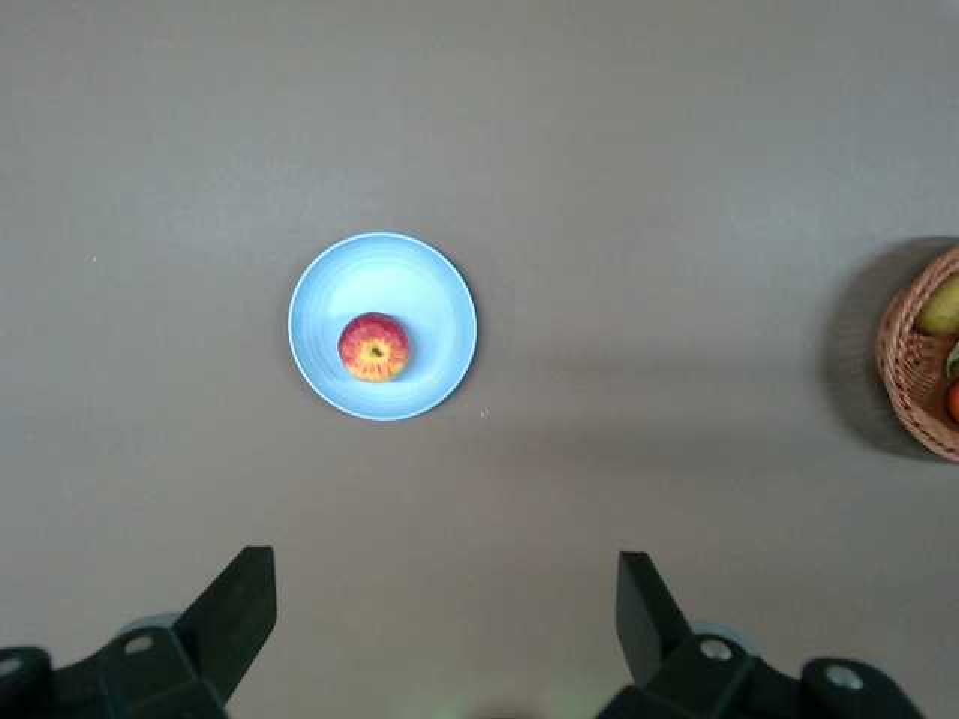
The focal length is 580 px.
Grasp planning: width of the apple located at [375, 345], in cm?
6.8

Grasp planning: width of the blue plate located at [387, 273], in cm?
19.9

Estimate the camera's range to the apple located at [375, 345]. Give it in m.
0.575

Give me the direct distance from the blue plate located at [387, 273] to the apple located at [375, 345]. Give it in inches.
3.7

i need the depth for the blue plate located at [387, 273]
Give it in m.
0.625

